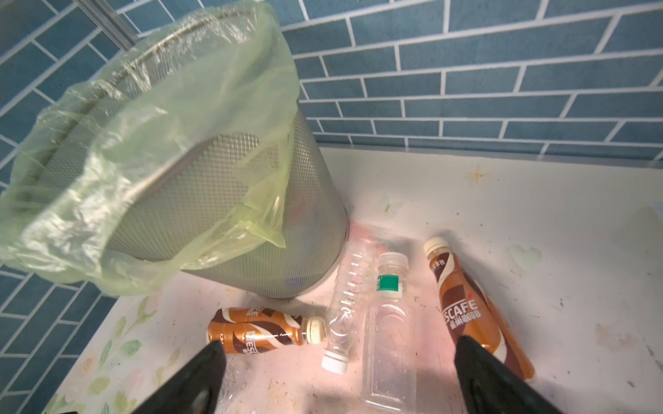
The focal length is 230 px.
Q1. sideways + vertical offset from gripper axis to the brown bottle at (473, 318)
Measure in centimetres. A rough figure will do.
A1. right: 15, then down: 11

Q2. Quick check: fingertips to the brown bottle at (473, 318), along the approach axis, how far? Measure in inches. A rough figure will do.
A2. 4

